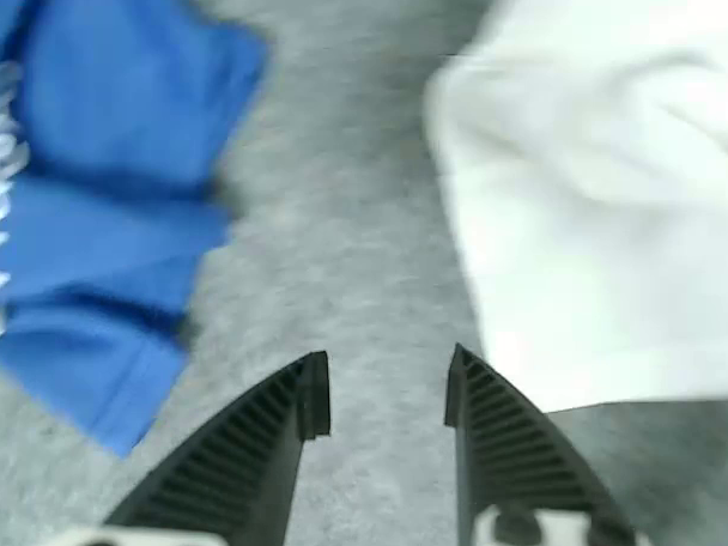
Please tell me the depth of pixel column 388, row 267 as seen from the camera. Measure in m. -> 0.206
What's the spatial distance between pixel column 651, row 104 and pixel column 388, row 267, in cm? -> 10.6
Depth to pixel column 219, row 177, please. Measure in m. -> 0.206
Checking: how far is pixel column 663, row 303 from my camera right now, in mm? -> 197
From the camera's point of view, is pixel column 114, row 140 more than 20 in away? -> No
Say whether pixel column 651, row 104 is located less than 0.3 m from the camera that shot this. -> Yes
